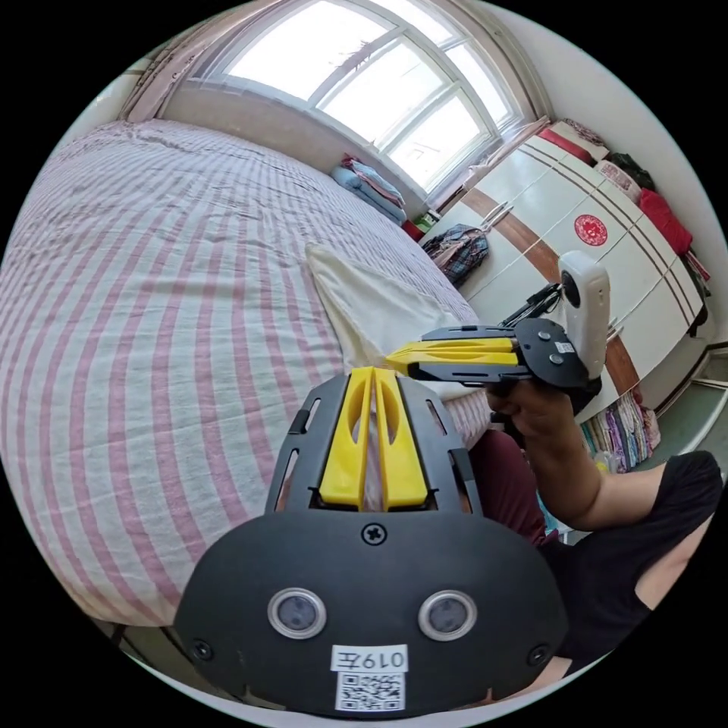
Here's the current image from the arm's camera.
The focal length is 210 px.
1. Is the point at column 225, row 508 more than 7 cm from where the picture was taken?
Yep
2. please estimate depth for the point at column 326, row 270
44.7 cm
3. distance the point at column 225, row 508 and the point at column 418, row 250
197.8 cm
